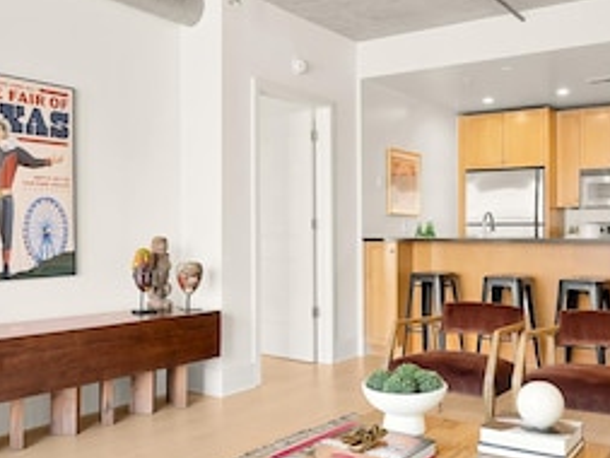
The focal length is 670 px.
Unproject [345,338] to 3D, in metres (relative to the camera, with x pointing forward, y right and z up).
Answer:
(5.84, 0.39, -0.96)

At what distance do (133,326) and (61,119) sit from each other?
1.34m

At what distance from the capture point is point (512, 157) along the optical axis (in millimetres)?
7203

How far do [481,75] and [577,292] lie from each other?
2.14 metres

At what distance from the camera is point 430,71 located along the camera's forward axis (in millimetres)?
5691

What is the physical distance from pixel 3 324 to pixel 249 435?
1.52 meters

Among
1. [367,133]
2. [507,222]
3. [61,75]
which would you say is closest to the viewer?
[61,75]

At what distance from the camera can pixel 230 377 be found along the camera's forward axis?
4693 mm

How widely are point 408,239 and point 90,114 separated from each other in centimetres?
284

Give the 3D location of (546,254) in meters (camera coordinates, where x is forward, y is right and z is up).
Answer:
(5.06, 1.90, -0.20)

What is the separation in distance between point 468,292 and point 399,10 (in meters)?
2.37

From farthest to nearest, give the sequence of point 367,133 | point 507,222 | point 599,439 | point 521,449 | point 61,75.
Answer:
point 507,222 > point 367,133 > point 61,75 > point 599,439 > point 521,449

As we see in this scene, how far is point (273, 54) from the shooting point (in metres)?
5.18

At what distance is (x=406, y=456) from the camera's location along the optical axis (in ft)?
6.70

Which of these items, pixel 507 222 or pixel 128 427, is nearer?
pixel 128 427

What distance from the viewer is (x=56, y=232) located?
4.20 metres

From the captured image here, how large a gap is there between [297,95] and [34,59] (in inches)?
79.2

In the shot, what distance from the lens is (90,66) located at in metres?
4.40

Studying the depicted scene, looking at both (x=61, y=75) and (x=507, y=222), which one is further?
(x=507, y=222)

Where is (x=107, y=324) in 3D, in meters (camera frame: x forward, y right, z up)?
(3.95, -1.11, -0.54)

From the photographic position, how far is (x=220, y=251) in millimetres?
4677

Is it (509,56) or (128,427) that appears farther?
(509,56)

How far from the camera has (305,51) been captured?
5454 millimetres
